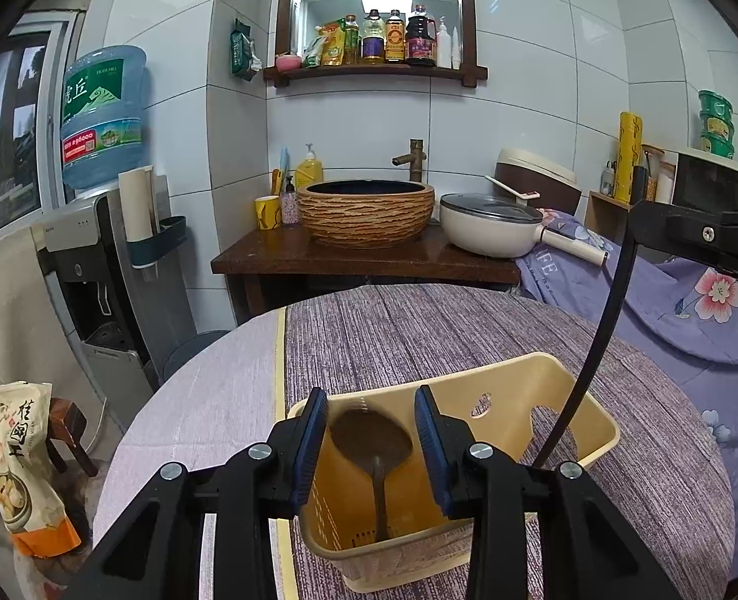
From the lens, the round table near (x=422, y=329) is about 17.7 in away.
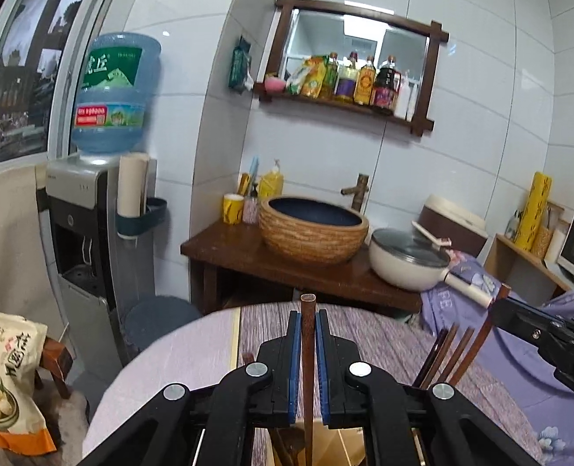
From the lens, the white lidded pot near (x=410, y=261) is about 28.0 in away.
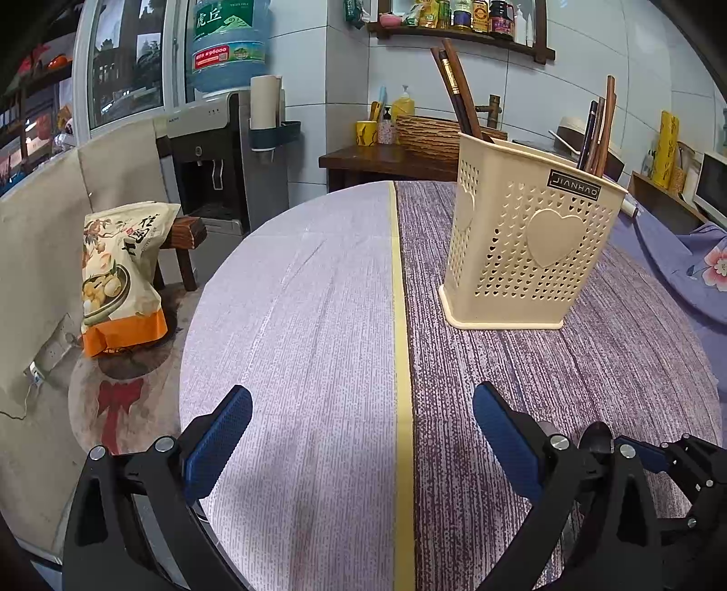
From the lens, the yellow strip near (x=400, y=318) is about 9.5 in away.
